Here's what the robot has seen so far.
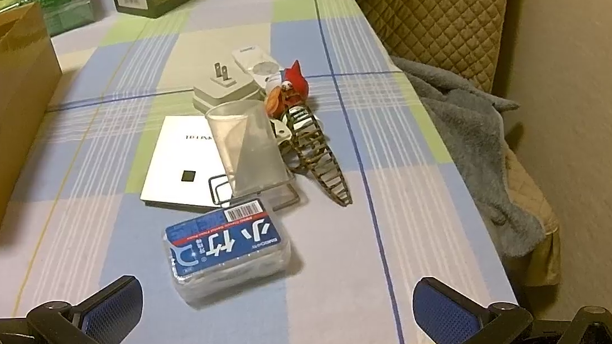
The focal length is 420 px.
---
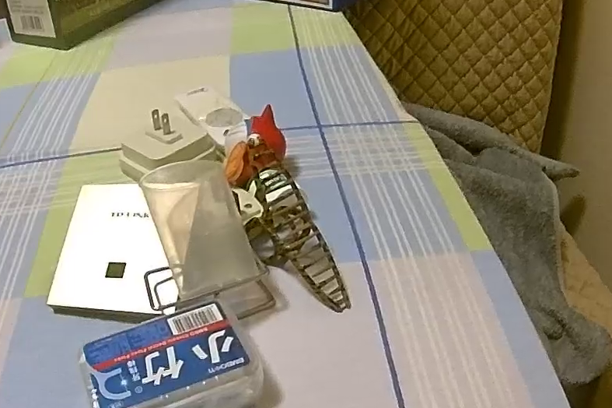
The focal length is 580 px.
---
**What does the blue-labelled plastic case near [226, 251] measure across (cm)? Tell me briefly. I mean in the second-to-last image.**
Side to side, the width of the blue-labelled plastic case near [226, 251] is about 5.9 centimeters.

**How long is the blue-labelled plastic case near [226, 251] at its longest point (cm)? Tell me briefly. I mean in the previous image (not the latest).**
The longest side of the blue-labelled plastic case near [226, 251] is approximately 8.4 centimeters.

